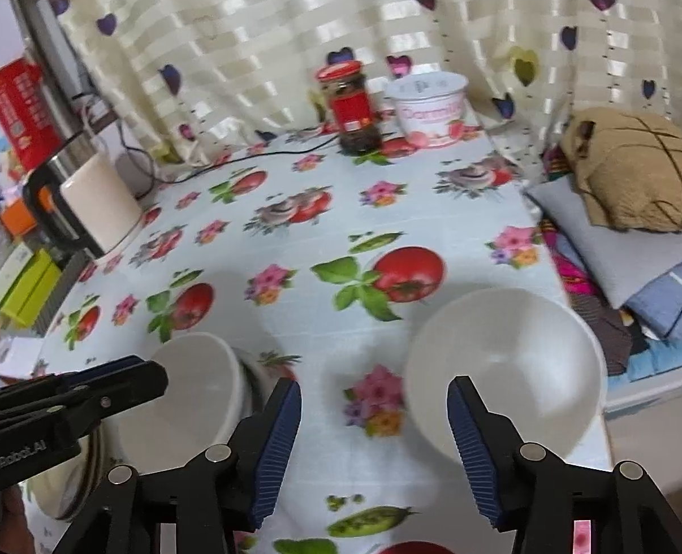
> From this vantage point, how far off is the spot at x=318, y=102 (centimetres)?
roughly 55.9 centimetres
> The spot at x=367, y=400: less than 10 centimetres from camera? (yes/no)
no
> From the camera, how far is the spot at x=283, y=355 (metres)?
roughly 0.287 metres
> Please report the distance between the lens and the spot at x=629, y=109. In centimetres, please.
roughly 45.8 centimetres
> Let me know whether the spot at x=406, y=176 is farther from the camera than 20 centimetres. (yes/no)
yes
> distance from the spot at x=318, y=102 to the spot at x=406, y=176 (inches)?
roughly 10.4 inches
